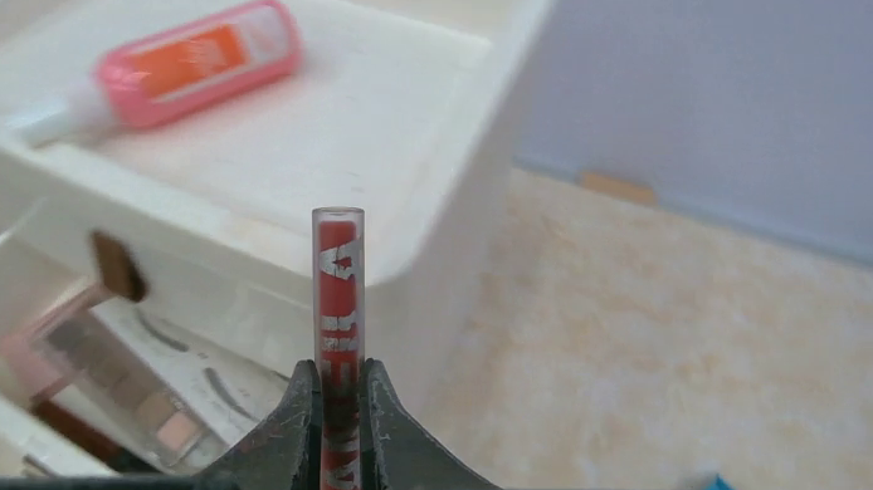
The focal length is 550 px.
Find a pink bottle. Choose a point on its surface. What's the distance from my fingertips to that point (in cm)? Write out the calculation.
Where the fingertips would meet: at (346, 374), depth ~ 14.9 cm
Pink bottle: at (214, 57), depth ~ 23.0 cm
Ahead = object depth - fingertip depth = 23.0 - 14.9 = 8.1 cm
Right of the fingertips ~ -5.9 cm
Down from the fingertips ~ -12.3 cm
Distance = sqrt(ahead**2 + right**2 + down**2) = sqrt(8.1**2 + (-5.9)**2 + (-12.3)**2) = 15.9 cm
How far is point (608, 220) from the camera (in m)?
0.54
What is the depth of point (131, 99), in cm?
22.2
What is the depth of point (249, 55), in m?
0.24
